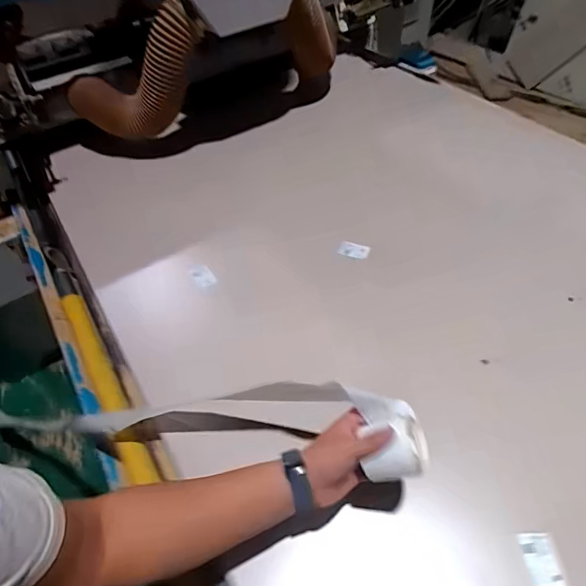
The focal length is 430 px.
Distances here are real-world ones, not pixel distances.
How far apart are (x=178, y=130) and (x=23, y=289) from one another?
70.3 cm

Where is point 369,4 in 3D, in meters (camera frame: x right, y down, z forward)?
(0.250, -0.945, 1.394)

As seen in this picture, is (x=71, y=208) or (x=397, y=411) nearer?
(x=397, y=411)

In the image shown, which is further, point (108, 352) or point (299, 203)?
point (299, 203)

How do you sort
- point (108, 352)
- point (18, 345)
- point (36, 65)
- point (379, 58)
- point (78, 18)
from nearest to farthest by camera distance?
point (108, 352) → point (78, 18) → point (36, 65) → point (379, 58) → point (18, 345)

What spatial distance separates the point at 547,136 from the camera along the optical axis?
1.117 meters

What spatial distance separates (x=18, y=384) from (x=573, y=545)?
1.890 m

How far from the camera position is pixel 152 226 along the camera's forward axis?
1387 millimetres

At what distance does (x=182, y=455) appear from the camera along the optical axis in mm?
678

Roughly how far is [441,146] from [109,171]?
0.941 meters

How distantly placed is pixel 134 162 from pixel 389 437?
1.050 meters

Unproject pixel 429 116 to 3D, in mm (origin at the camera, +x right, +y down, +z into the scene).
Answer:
(382, -497, 1210)

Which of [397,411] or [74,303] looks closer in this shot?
[397,411]

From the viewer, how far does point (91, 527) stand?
404 mm

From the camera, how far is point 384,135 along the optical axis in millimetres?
1211

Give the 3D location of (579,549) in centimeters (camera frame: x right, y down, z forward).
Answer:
(35.5, 31.9, 55.4)

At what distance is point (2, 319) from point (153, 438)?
4.582 ft

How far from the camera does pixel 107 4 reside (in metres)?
1.008

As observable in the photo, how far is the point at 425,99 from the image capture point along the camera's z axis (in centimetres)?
124.1

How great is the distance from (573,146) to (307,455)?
107.3cm

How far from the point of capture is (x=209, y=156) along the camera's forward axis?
1.223 m

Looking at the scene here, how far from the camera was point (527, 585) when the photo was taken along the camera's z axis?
1.787 ft

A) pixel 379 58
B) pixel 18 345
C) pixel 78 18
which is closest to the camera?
pixel 78 18
